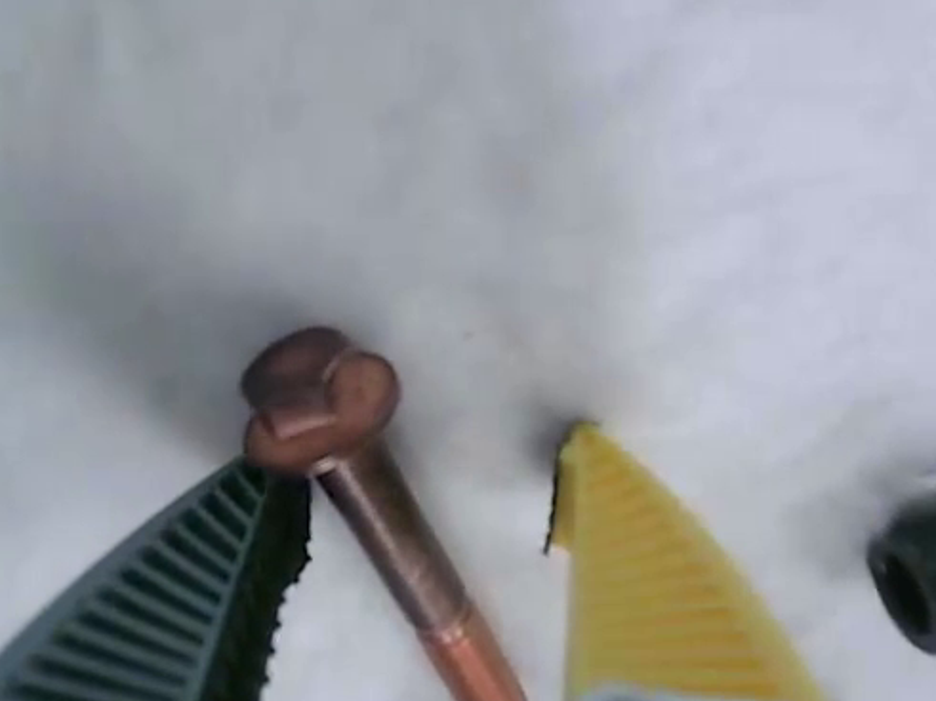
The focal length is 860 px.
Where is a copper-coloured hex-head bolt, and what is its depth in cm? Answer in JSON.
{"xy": [387, 538], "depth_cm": 11.5}
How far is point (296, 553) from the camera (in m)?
0.113
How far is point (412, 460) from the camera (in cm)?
12.6
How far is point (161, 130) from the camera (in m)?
0.106
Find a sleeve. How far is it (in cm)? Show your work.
Location: (929, 580)
Edges: (916, 500), (916, 646)
Size in pixels = 646 - 500 = 146 px
Physical size ≈ 2.2 cm
Depth = focal length × physical size / size in pixels = 860 × 2.2 / 146 = 13.0 cm
